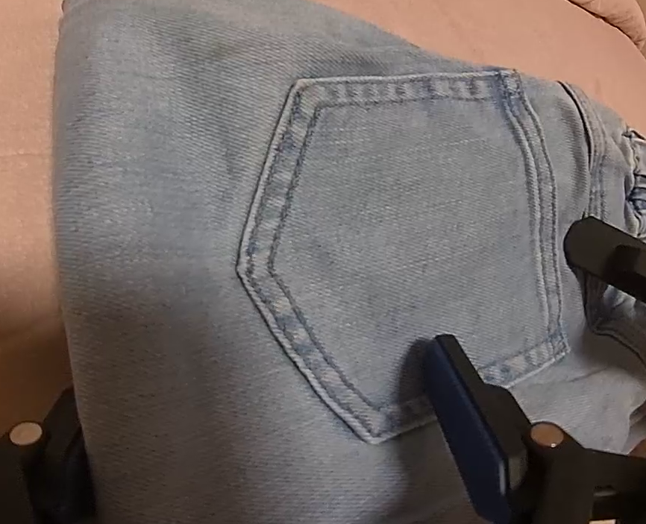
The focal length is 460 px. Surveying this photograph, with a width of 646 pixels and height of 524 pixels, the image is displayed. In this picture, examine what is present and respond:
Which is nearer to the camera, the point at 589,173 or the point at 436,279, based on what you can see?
the point at 436,279

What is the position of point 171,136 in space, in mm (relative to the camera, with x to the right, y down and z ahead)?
(-34, -29, 98)

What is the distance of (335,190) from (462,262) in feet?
0.141

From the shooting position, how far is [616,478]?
6.8 cm

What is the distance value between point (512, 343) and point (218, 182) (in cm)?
9.8

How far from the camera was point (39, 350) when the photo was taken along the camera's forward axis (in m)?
0.093

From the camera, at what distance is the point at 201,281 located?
0.094 m

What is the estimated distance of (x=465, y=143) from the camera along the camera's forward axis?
0.423 ft

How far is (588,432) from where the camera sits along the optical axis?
12.5 centimetres

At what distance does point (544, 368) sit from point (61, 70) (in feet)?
0.550

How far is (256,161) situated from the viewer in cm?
10.6

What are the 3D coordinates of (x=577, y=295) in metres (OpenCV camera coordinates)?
(0.091, 0.013, 0.146)

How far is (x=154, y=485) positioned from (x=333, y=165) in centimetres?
8.4

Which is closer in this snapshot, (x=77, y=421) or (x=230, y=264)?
(x=77, y=421)

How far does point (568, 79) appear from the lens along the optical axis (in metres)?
0.337

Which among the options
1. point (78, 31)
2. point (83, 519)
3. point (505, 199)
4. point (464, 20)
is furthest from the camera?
point (464, 20)

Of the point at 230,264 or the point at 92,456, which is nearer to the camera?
the point at 92,456

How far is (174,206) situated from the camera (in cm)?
9.5

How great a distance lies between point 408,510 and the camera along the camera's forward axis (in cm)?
9.6

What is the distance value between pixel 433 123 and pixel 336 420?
0.278ft

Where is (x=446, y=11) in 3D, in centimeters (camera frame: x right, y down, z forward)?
(9.0, -17.5, 28.2)

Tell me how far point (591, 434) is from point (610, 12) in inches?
29.19

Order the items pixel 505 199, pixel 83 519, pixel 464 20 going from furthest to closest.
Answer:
pixel 464 20 → pixel 505 199 → pixel 83 519
